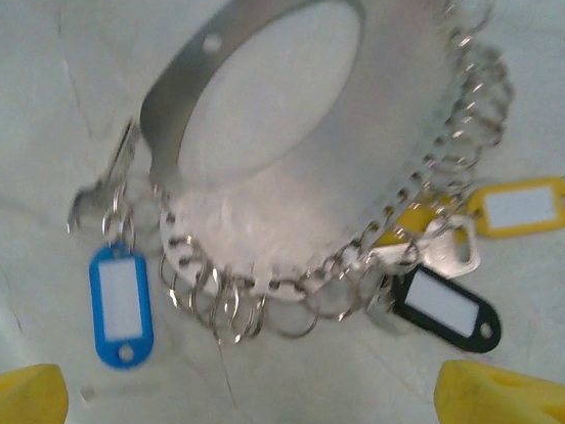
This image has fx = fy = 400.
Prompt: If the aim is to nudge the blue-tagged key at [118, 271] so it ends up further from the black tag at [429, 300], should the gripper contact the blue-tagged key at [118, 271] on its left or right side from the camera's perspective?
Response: right

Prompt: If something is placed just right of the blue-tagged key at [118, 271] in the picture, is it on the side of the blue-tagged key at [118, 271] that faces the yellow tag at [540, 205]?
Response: yes

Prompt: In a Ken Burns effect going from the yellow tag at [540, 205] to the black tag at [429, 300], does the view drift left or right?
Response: left

